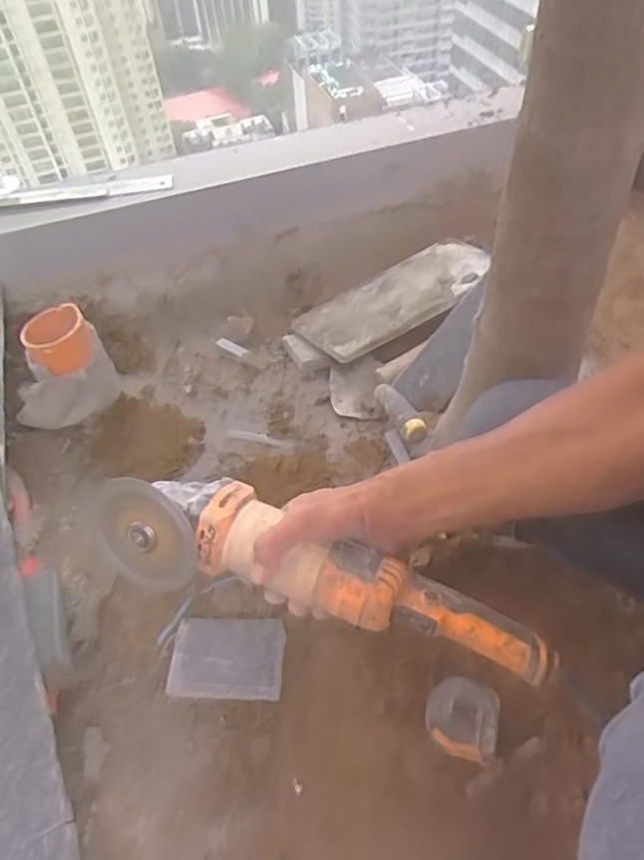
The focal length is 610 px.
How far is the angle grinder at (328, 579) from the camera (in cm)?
51.5
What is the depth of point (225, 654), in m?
0.67
